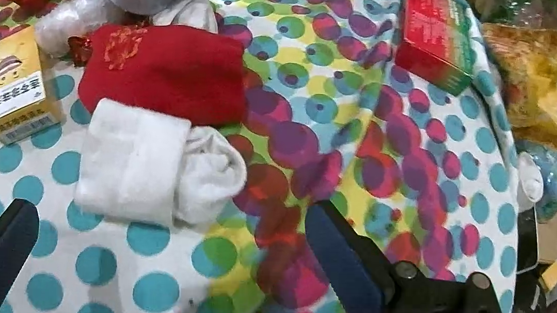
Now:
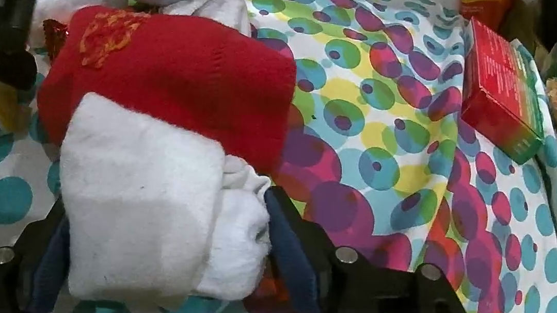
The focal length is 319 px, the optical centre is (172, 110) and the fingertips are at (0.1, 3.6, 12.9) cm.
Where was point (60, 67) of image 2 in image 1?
[92, 72]
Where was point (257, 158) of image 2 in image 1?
[229, 113]
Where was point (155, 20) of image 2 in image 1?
[151, 33]
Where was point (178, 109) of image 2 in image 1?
[174, 88]
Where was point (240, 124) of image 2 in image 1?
[214, 93]
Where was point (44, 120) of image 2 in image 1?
[88, 108]
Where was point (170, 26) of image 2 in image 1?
[160, 36]
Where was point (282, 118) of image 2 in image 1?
[241, 86]
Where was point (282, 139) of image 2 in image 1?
[245, 99]
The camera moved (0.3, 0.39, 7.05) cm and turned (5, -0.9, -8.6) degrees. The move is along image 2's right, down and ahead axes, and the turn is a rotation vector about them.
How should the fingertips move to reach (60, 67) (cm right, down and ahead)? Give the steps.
Same point in image 1: (92, 72)
Lens distortion: too large to triangulate
Estimated depth: about 12.2 cm
Right of the camera: about -4.5 cm
Down from the camera: about -1.8 cm
From the fingertips = (right, down, depth) - fingertips = (-4.5, -1.8, 12.2) - (0.1, 3.6, 12.9) = (-4.6, -5.4, -0.7) cm
Would closing now pinch that exact spot? no
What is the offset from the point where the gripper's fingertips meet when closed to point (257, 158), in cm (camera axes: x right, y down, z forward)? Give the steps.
Same point in image 1: (229, 113)
Lens distortion: too large to triangulate
Estimated depth: about 11.8 cm
Right of the camera: about 3.3 cm
Down from the camera: about 1.8 cm
From the fingertips = (right, down, depth) - fingertips = (3.3, 1.8, 11.8) - (0.1, 3.6, 12.9) = (3.2, -1.8, -1.1) cm
Would closing now pinch that exact spot? no
